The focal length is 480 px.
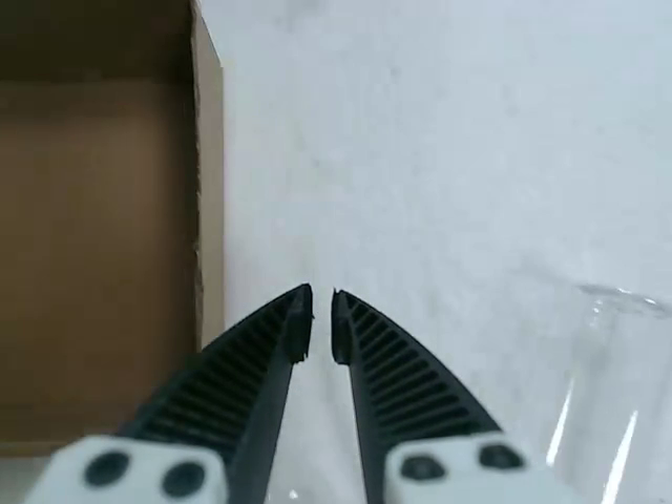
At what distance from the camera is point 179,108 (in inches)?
8.72

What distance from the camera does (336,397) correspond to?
7.91 inches

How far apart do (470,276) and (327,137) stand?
0.09m

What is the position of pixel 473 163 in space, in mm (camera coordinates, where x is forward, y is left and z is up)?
(219, -65, 38)

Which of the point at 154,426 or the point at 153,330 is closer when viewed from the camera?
the point at 154,426

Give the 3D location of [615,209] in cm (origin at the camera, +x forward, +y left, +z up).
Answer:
(21.9, -13.0, 1.7)

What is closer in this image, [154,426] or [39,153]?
[154,426]

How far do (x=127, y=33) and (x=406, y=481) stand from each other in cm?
18.7

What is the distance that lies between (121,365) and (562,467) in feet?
0.62

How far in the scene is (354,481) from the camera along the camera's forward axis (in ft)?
0.64

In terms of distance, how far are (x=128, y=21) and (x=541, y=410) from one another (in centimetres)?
22.5

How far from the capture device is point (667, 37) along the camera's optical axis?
9.39 inches

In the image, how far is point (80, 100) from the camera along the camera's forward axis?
0.726 ft

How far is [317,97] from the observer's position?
223mm

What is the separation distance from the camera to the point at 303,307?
0.13 meters

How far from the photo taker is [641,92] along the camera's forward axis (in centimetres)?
23.1
